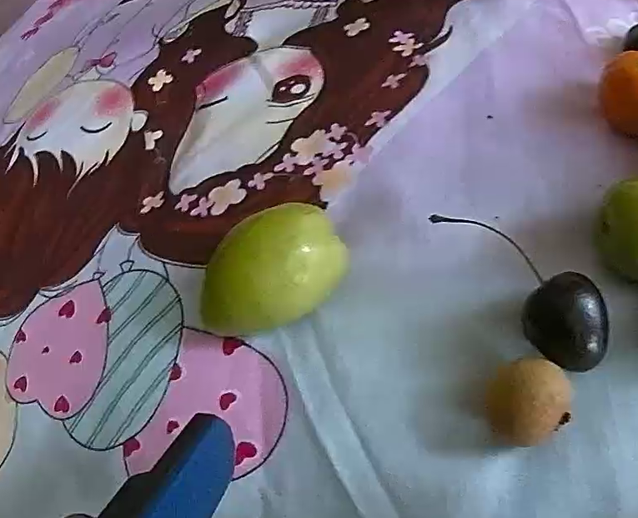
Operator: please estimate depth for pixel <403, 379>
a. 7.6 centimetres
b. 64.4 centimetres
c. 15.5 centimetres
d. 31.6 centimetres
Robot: c
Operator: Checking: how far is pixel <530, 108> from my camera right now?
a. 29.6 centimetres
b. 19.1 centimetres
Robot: b
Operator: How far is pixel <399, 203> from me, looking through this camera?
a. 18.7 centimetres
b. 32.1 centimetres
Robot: a
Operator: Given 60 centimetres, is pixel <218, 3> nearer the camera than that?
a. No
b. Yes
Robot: b
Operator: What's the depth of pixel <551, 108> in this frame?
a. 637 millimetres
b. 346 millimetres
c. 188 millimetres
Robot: c
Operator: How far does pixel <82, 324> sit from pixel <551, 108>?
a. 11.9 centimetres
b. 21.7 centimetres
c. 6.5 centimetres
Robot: b
